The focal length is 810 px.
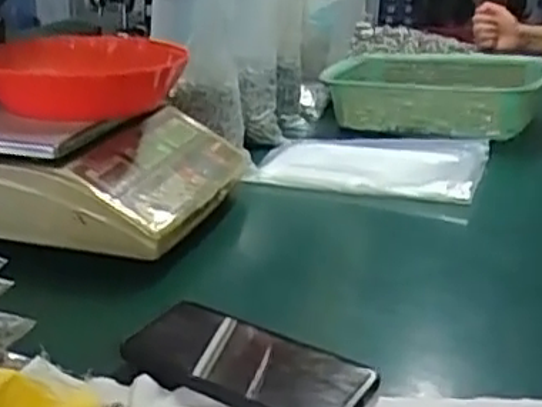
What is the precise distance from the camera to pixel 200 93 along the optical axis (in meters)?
0.936

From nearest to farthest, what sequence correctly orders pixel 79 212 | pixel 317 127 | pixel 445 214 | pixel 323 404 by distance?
pixel 323 404 → pixel 79 212 → pixel 445 214 → pixel 317 127

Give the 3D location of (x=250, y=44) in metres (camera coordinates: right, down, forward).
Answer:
(-0.028, -0.213, 1.095)

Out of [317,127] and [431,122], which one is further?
[317,127]

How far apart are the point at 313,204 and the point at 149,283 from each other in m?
0.244

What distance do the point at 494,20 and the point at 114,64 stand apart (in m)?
0.887

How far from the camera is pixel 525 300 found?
67.5 centimetres

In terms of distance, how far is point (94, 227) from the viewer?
68.0 centimetres

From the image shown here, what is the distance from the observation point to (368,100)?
1.120 metres

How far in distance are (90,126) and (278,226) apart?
0.255 m

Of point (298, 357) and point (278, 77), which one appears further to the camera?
point (278, 77)

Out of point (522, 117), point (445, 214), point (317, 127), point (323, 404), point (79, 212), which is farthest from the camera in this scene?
point (317, 127)

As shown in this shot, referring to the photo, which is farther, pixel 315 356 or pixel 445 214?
pixel 445 214

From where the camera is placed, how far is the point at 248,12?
105.3 centimetres

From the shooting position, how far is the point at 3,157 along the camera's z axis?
2.230 feet

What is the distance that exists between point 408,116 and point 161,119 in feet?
1.200

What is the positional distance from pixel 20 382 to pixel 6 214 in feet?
0.873

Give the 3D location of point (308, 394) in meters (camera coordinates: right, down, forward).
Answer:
(0.023, 0.118, 0.505)

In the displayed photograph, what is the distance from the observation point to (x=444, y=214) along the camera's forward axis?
0.863m

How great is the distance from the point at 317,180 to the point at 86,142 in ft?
0.954

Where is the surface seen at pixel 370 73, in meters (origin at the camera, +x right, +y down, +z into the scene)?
(0.138, -0.182, 1.151)

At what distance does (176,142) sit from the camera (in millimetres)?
839

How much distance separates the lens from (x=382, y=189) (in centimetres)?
89.2
